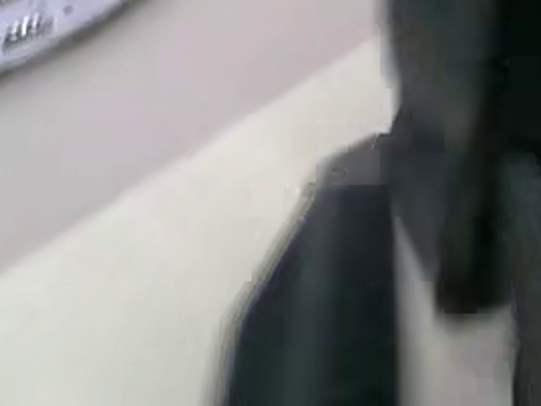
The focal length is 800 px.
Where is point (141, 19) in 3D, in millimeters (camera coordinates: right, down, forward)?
(-59, -86, 372)

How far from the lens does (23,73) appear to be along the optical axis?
14.59 inches

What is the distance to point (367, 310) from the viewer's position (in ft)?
0.236

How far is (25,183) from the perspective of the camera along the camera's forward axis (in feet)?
0.983

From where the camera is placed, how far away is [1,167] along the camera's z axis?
1.036ft

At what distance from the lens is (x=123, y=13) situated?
1.257 feet

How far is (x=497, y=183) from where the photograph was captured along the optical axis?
3.66 inches

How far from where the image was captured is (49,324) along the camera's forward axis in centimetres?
23.1

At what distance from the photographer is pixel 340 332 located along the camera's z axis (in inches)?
2.78

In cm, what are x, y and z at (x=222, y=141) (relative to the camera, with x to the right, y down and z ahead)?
(-1.6, -2.1, 27.0)

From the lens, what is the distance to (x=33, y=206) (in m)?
0.285
